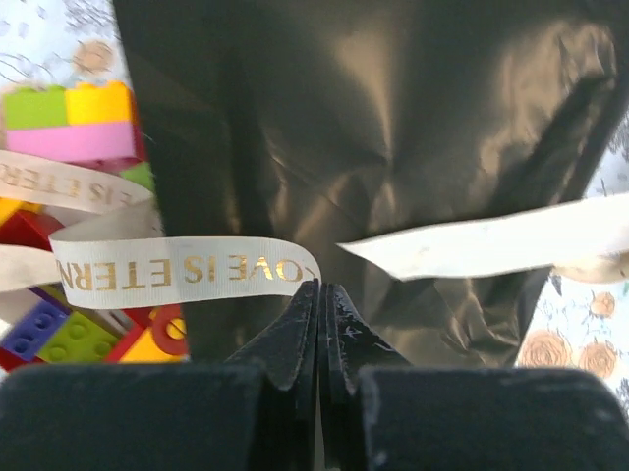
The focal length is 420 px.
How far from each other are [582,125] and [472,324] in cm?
10.6

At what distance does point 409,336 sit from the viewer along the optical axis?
209mm

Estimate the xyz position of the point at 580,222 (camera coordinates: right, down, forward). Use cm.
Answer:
(11.6, -0.6, 17.9)

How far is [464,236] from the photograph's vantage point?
18.6 cm

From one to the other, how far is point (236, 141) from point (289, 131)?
0.85 inches

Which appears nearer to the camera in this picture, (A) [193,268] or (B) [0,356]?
(A) [193,268]

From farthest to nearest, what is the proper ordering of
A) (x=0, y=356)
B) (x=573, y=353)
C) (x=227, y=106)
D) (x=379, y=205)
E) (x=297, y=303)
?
(x=573, y=353)
(x=0, y=356)
(x=379, y=205)
(x=227, y=106)
(x=297, y=303)

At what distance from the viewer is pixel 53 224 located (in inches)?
9.28

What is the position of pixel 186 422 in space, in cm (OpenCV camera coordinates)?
(-0.9, 1.4, 3.1)

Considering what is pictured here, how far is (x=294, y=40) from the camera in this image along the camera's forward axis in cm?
16.1

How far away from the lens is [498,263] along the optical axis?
188 mm

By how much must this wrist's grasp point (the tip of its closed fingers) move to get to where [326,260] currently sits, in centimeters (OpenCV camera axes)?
(0.2, -0.9, 4.0)

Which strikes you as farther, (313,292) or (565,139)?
(565,139)

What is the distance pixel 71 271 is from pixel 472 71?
0.174 metres

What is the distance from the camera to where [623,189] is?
0.942 feet

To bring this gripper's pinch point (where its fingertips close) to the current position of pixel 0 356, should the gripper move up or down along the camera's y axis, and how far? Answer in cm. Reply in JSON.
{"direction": "down", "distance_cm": 4.1}

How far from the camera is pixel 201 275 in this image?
170mm

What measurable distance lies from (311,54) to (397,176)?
60 mm

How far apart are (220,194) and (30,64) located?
0.588ft

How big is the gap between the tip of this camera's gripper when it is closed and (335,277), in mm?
43

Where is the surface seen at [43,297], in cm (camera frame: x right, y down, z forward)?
(-13.8, 3.2, 21.9)

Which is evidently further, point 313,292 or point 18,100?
point 18,100

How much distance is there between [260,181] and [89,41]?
0.172 meters

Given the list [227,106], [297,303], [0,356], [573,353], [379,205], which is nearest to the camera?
[297,303]

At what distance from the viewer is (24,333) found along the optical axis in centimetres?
21.7

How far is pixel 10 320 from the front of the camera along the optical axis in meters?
0.185

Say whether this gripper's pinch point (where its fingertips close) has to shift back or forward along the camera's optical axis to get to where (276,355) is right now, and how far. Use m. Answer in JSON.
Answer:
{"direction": "back", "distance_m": 0.067}
